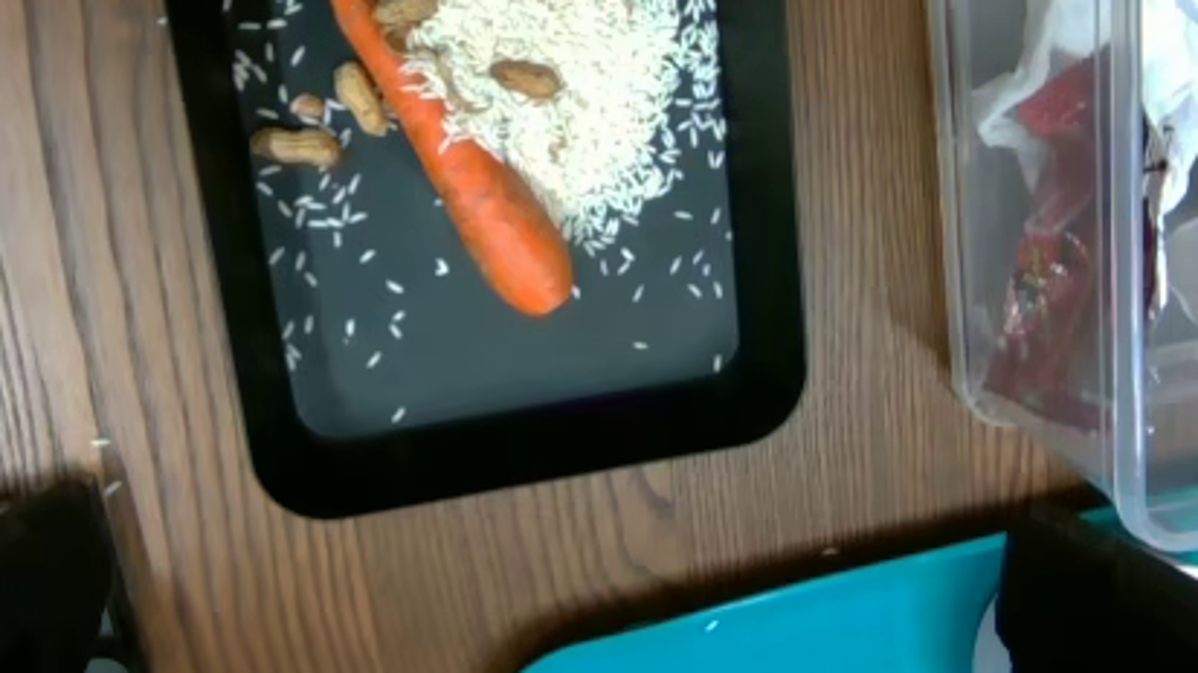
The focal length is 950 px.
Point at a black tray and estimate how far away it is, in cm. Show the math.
Pixel: (607, 384)
Opposite edges: (186, 103), (785, 62)
Size in pixels = √((785 − 186)² + (103 − 62)²) = 600 px
Real size ≈ 20.5 cm
Depth = focal length × real size / size in pixels = 950 × 20.5 / 600 = 32.5 cm
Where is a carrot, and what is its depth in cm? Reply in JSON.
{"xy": [511, 239], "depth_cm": 31.1}
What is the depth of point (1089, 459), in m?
0.298
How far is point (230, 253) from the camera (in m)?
0.315
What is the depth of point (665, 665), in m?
0.377
